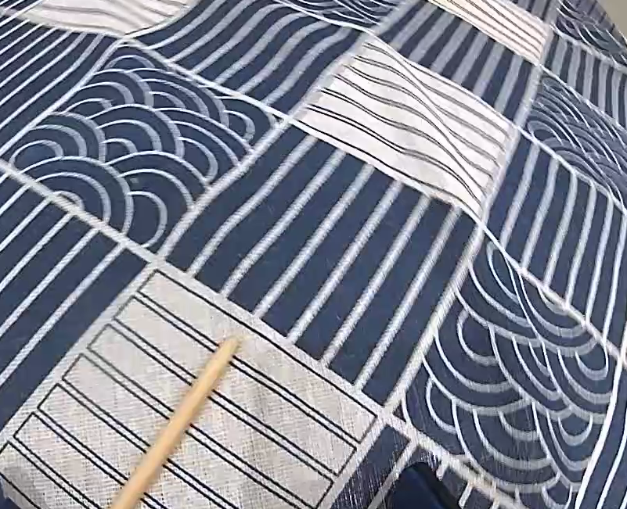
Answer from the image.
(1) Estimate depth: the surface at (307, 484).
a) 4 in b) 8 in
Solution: a
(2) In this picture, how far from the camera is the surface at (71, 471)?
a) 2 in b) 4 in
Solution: b
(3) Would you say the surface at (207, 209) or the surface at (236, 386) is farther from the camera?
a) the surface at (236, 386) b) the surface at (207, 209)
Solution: b
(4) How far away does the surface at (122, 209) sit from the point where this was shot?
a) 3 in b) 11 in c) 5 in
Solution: c
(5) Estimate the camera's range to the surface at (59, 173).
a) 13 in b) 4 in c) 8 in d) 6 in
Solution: d
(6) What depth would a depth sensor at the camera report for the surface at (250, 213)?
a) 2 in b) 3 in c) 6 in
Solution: c
